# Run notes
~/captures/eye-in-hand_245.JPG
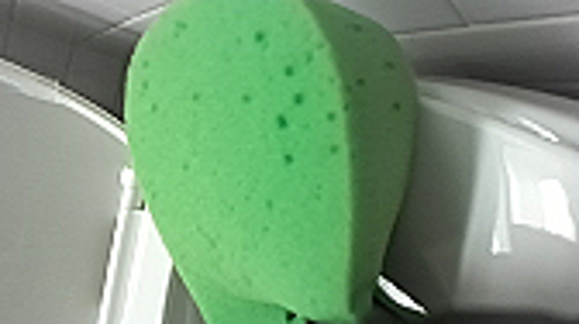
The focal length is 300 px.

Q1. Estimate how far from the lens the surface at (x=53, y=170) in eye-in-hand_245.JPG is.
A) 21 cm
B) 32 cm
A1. B)

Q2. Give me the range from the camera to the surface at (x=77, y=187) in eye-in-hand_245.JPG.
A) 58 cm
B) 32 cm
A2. B)

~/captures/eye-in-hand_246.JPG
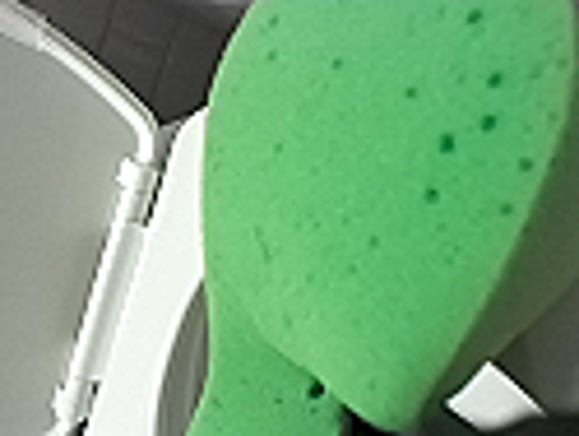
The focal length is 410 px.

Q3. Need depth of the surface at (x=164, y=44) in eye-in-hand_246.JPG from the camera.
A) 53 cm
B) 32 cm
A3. A)

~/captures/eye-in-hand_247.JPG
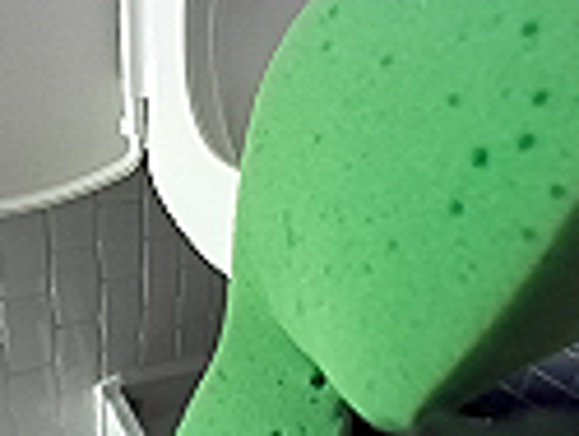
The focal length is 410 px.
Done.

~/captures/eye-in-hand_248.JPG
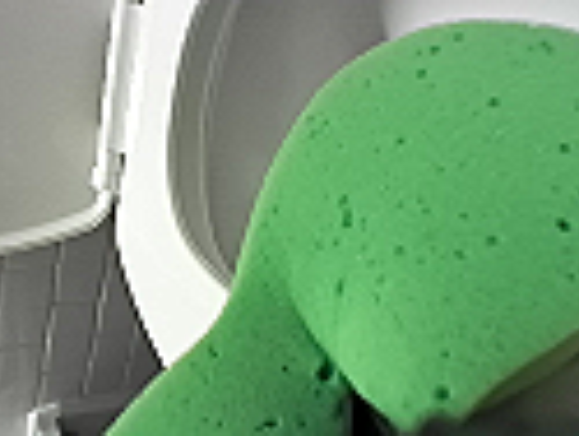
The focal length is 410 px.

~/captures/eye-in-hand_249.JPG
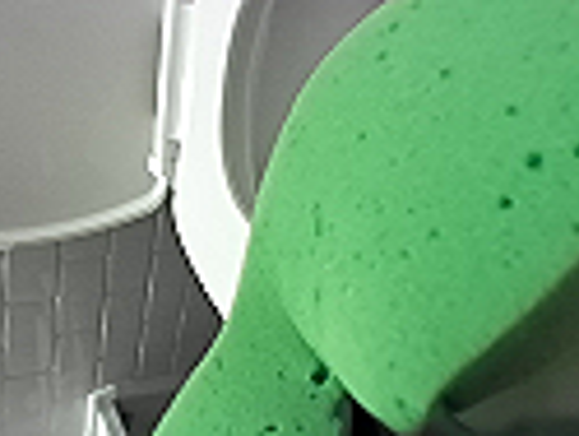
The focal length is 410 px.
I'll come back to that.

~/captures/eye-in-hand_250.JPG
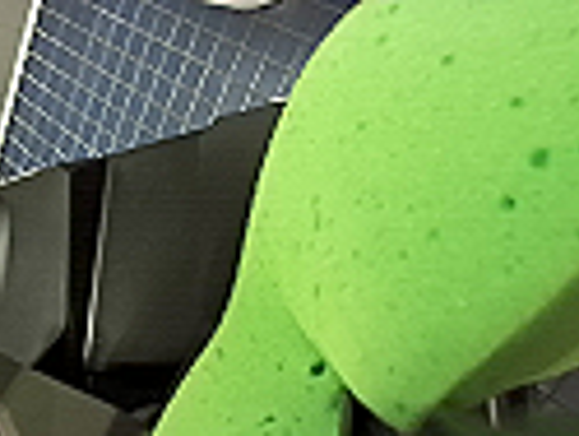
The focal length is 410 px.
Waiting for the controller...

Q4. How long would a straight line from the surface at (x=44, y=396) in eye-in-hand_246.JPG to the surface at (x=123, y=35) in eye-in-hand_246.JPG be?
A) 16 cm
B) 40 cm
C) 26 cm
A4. B)

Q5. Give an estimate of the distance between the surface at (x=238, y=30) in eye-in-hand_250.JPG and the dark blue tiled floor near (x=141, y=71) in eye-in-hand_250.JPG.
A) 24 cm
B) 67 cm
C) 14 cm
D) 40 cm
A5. A)

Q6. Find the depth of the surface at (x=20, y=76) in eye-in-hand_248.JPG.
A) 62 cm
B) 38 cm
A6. B)

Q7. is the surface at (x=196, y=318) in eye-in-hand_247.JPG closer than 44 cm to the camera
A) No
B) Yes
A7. A)

